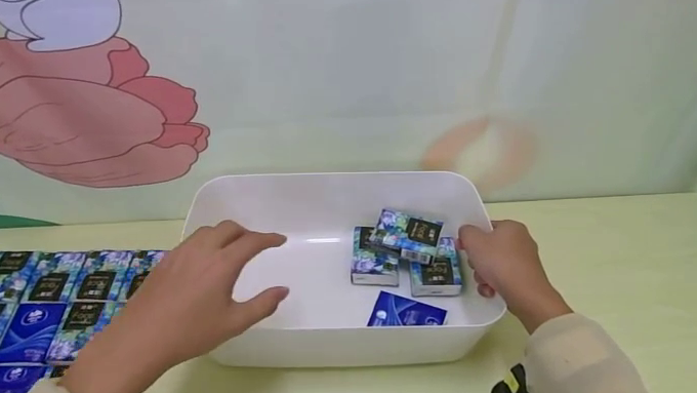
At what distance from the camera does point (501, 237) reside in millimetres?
503

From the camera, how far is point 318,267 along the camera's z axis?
627 mm

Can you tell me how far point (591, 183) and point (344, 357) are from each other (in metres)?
0.40

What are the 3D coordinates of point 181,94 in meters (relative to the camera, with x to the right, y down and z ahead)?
(-0.162, -0.110, 0.524)

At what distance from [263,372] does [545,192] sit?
41.8 centimetres

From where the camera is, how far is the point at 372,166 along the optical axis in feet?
2.09

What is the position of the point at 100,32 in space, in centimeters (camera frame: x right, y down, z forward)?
(-21.1, -15.5, 45.4)

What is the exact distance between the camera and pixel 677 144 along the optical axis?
65.0cm

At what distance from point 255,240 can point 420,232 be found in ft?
0.74

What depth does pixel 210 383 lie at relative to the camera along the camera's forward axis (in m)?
0.56

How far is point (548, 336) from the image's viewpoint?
0.42 metres

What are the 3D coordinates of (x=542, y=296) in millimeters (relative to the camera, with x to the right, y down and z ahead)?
(156, 89, 450)

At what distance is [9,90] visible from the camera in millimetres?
504

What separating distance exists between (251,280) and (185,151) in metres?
0.17

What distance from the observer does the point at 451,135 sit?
2.014 ft

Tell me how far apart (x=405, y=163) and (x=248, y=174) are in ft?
0.60

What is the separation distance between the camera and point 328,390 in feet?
1.82
